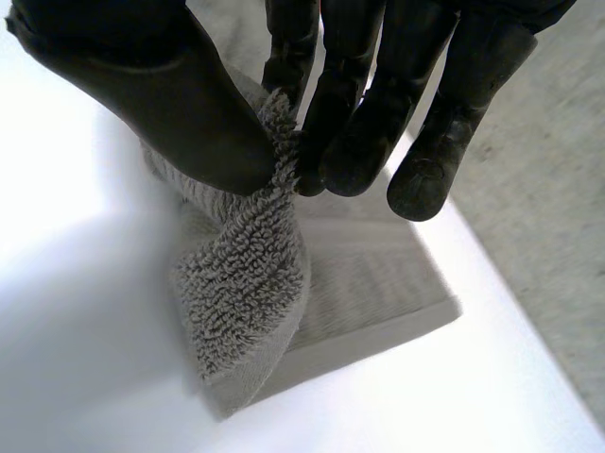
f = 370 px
Please report the distance between the lens and the spot at pixel column 590, row 297. -> That's 45.4 cm.
From the camera's point of view, which is nearer: the spot at pixel column 561, row 197 or the spot at pixel column 495, row 431? -> The nearer one is the spot at pixel column 495, row 431.
For the log: distance between the spot at pixel column 502, row 327 and the spot at pixel column 541, row 159? -> roughly 21.4 cm
What's the z-distance of the spot at pixel column 541, row 159 from the camera? -> The spot at pixel column 541, row 159 sits about 46.1 cm away.
Compute the depth of the spot at pixel column 463, row 311 in camera coordinates. -> 38.9 cm, roughly.
Looking at this photo, what's the depth of the spot at pixel column 565, row 402? -> It's about 44.2 cm away.
